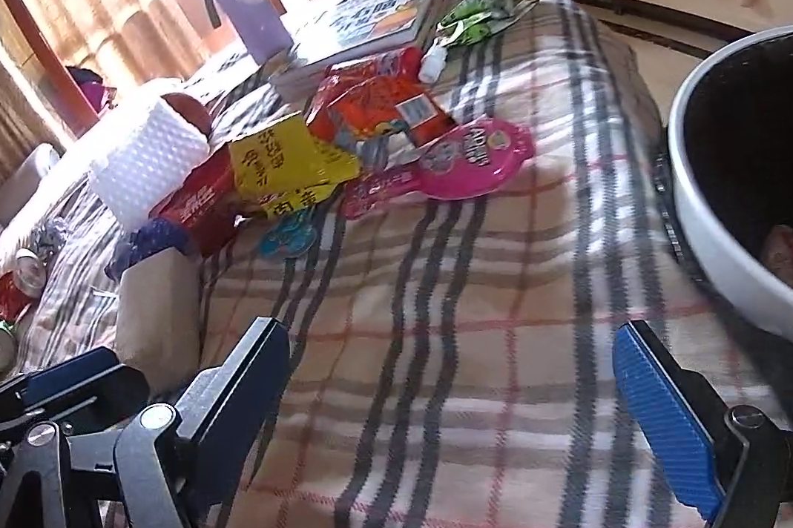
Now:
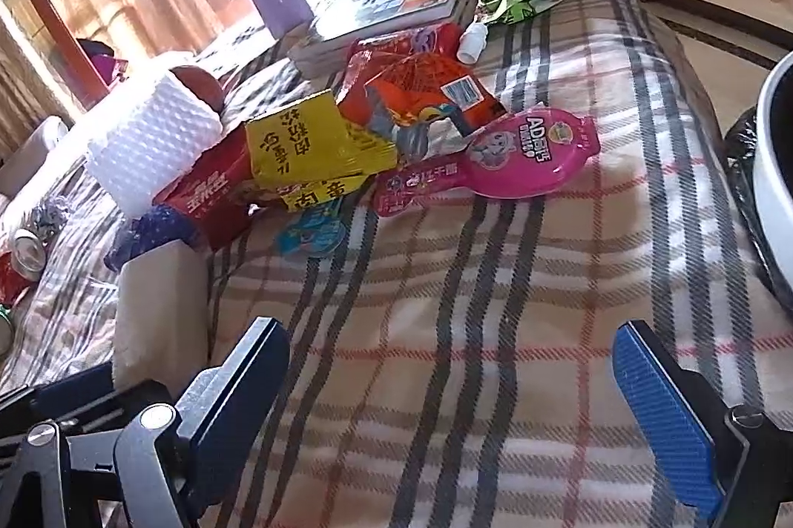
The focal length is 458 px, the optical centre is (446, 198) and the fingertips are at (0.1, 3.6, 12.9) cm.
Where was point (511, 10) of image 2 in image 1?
[468, 32]
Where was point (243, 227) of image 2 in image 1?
[230, 236]
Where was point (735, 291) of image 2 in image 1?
[646, 266]
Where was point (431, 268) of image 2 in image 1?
[388, 261]
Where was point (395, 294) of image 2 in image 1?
[358, 285]
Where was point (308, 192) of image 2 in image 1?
[284, 201]
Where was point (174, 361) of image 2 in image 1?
[168, 357]
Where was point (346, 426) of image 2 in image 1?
[315, 396]
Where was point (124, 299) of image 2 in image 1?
[124, 303]
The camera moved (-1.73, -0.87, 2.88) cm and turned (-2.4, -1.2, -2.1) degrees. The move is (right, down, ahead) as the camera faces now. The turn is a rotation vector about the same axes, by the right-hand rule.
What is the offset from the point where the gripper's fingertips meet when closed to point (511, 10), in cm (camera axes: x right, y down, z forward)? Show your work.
Same point in image 1: (468, 32)
Lens distortion: too large to triangulate
Depth ≈ 30.8 cm
Right of the camera ≈ 4.7 cm
Down from the camera ≈ -13.5 cm
Offset = (right, down, depth) − fingertips = (4.7, -13.5, 30.8) − (0.1, 3.6, 12.9) = (4.6, -17.1, 17.9) cm
Between the fingers? no
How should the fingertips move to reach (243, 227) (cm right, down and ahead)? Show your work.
Same point in image 1: (230, 236)
Lens distortion: large, but it mostly cancels out here
With the camera's turn undone = (230, 236) rotated by (2.4, 1.2, 2.1) degrees = (241, 209)
Parallax in y = 209 − 227 = -18 px
Pixels from centre = 209 − 198 = 11 px
Depth = (focal length × move down − pixels from centre × move ahead) ÷ parallax = (458 × (-0.87) − 11 × 2.88) ÷ (-18) = (-398.46 − 31.68) ÷ (-18) = -430.14 ÷ (-18) = 23.9 cm
Right of the camera ≈ -11.4 cm
Down from the camera ≈ 1.6 cm
Offset = (right, down, depth) − fingertips = (-11.4, 1.6, 23.9) − (0.1, 3.6, 12.9) = (-11.5, -2.0, 11.0) cm
Between the fingers? no
